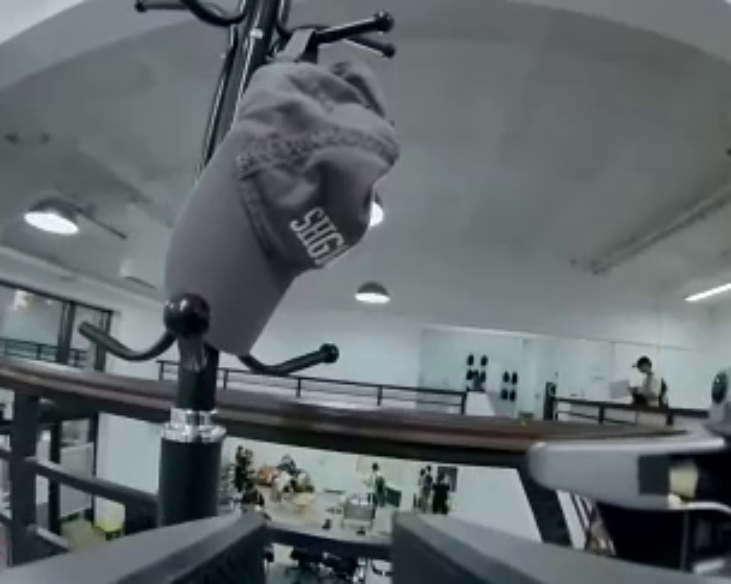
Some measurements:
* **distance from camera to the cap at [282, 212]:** 0.23 m
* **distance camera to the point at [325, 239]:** 0.25 m
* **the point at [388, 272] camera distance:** 5.79 m
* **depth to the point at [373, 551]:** 0.50 m
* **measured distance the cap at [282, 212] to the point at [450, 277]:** 5.69 m
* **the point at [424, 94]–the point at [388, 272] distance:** 3.22 m
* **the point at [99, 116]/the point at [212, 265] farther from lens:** the point at [99, 116]
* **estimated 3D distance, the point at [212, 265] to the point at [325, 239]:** 0.08 m
